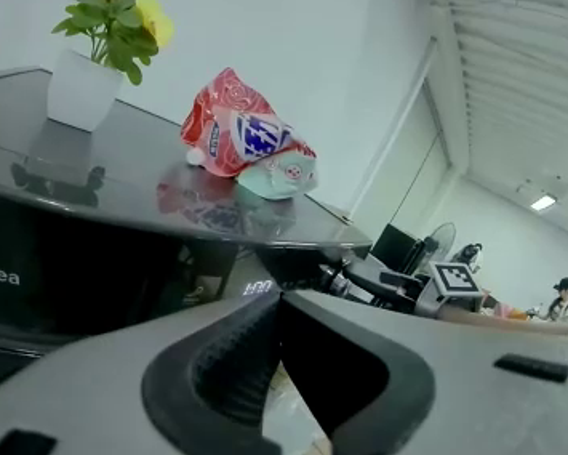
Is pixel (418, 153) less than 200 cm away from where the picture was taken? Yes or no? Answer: No.
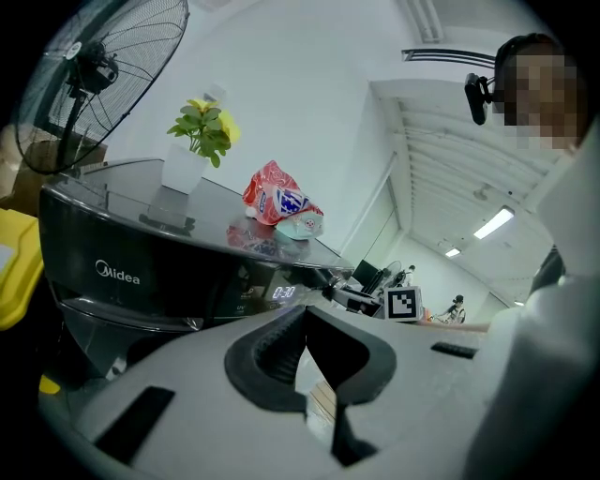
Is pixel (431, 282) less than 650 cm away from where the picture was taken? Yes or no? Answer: Yes.
